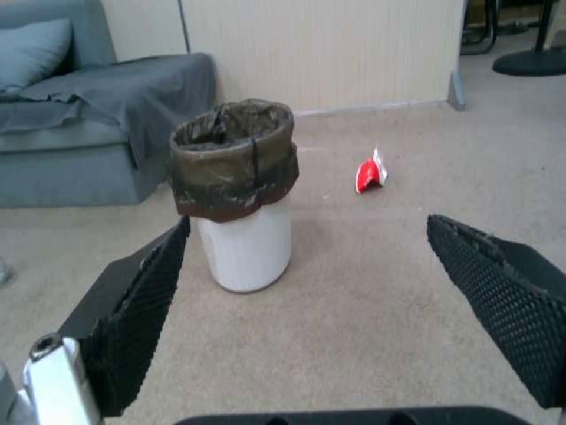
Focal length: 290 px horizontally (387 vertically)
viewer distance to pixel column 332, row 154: 112.1 cm
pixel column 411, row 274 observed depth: 59.3 cm
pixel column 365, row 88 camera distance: 151.3 cm
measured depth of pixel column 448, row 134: 113.1 cm
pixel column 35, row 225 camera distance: 98.7 cm
